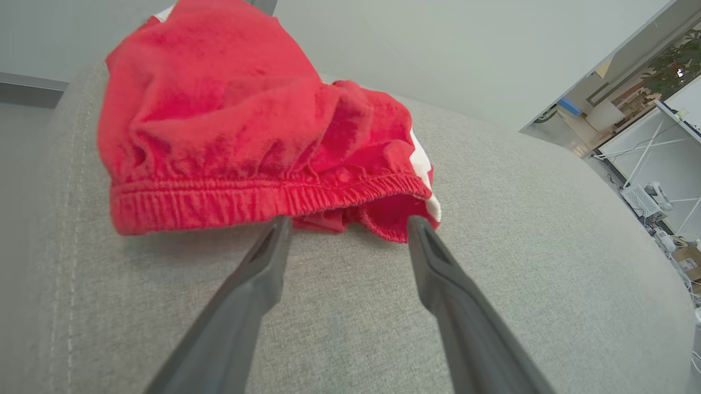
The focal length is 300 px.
<question>Find the distance between the grey seat at (x=345, y=344) and the camera.
Options: 0.226 meters | 0.064 meters | 0.097 meters | 0.148 meters</question>
<answer>0.148 meters</answer>
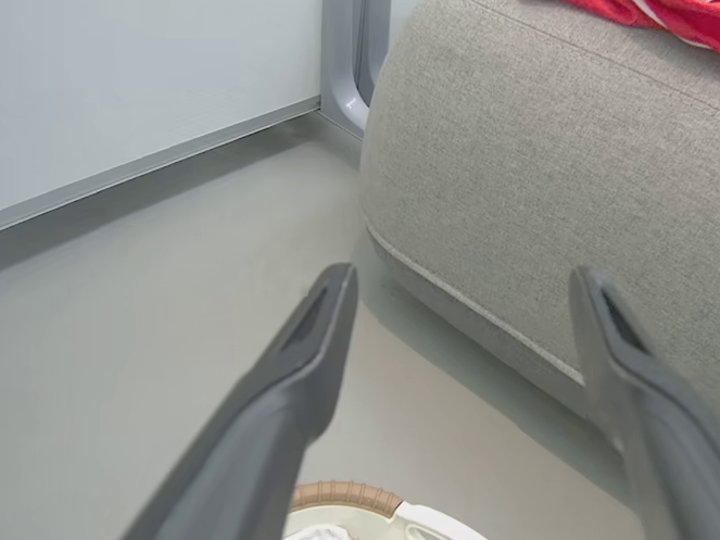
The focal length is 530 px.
<question>Find the distance between the point at (x=654, y=32) and the camera.
Options: 0.185 meters | 0.078 meters | 0.120 meters | 0.286 meters</question>
<answer>0.286 meters</answer>
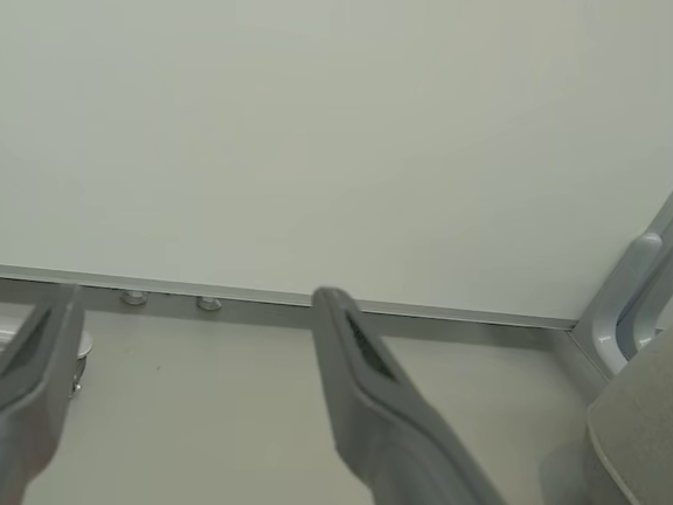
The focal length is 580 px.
<question>Find the distance between the floor at (x=157, y=455) and the camera.
Options: 0.091 meters | 0.320 meters | 0.171 meters | 0.599 meters</question>
<answer>0.599 meters</answer>
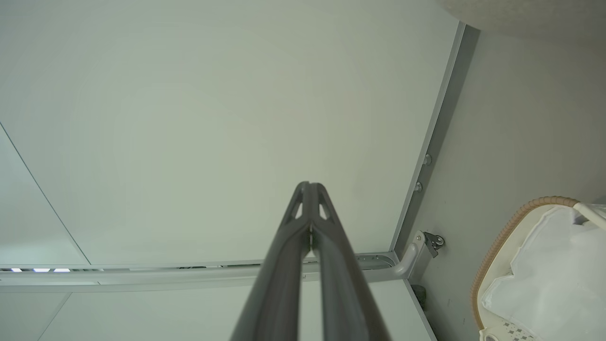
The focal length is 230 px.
<question>Find the distance between the point at (x=118, y=257) and the camera.
Options: 0.816 meters | 1.187 meters</question>
<answer>0.816 meters</answer>
